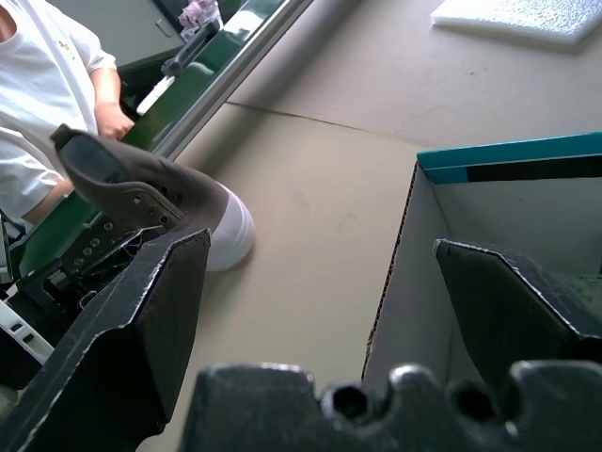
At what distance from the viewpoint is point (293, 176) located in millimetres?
360

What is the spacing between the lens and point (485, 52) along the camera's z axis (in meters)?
0.31

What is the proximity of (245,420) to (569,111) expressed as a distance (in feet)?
0.94

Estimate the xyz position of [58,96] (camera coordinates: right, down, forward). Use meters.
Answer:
(-0.495, -0.268, 0.764)

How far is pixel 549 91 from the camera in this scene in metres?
0.26

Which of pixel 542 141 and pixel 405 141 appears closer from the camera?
pixel 542 141

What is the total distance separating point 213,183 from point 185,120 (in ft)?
0.28

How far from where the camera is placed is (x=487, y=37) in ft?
1.06

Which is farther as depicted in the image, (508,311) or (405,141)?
(405,141)

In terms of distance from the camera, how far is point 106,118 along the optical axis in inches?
31.27

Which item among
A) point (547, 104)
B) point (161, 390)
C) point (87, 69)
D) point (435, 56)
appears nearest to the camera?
point (161, 390)

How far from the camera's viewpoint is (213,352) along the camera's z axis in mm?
284

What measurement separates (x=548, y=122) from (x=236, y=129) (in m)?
0.33

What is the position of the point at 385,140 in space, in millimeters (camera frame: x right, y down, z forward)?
(76, -73, 319)

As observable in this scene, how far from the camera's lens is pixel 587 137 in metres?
0.13

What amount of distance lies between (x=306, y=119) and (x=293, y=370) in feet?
1.23

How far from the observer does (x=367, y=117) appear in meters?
0.35

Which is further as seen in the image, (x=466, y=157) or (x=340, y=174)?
(x=340, y=174)

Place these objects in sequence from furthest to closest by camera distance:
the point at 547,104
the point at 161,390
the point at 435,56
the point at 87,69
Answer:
the point at 87,69, the point at 435,56, the point at 547,104, the point at 161,390

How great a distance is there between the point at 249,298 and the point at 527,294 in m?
0.25

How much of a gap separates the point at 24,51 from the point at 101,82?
0.476 ft

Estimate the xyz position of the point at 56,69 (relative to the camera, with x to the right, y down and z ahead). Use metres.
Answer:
(-0.499, -0.325, 0.764)

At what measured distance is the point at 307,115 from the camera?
40.5 centimetres
